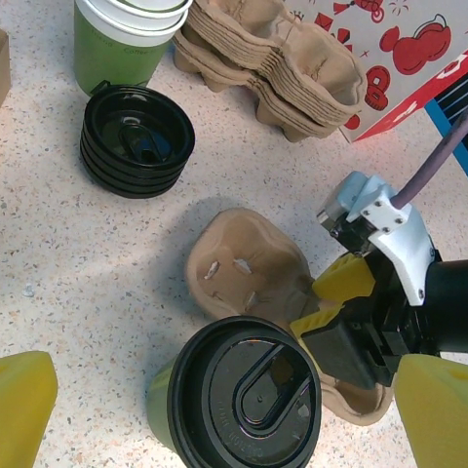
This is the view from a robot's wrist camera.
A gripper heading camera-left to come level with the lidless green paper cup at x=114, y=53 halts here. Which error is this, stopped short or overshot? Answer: stopped short
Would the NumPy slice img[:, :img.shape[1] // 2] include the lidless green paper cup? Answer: yes
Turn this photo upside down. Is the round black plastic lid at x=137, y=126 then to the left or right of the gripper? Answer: right
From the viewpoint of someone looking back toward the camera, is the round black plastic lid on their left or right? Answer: right
